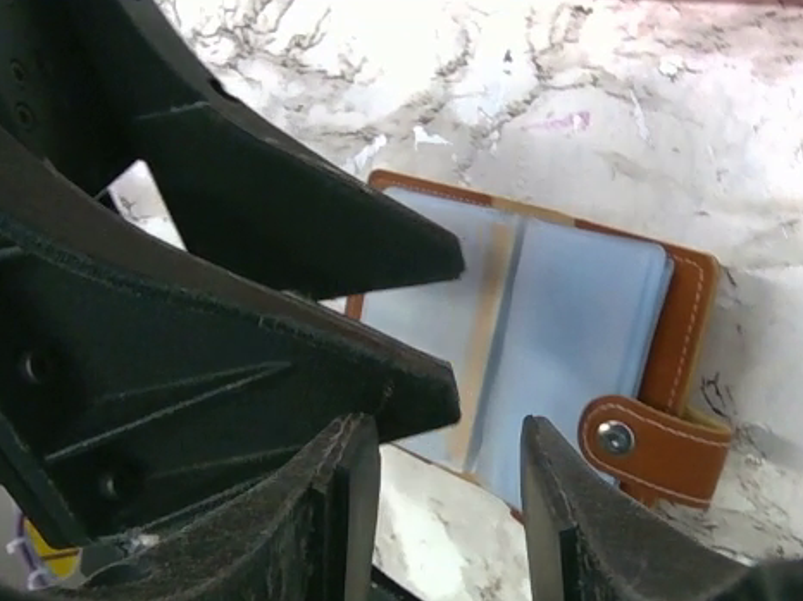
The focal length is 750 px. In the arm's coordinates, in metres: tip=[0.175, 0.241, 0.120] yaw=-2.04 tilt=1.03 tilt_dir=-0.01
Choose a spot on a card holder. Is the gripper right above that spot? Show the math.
Card holder: pixel (653, 443)
Going straight down, the gripper lands at: (584, 408)
Error right in the image ≈ 0.017 m
Error up in the image ≈ -0.008 m
Image right, in the arm's axes = (cos(yaw), sin(yaw)) = (cos(-2.04), sin(-2.04)) = (-0.452, -0.892)
Image up, in the arm's axes = (-sin(yaw), cos(yaw)) = (0.892, -0.452)
Move = error right × image right + error up × image up = 0.017 × (-0.452, -0.892) + (-0.008) × (0.892, -0.452) = (-0.015, -0.012) m
Goal = tip + move = (0.175, 0.241) + (-0.015, -0.012) = (0.160, 0.229) m
Length of the move = √((-0.015)² + (-0.012)²) = 0.019 m
Lined up (within 0.02 m)? 0.019 < 0.02, so yes
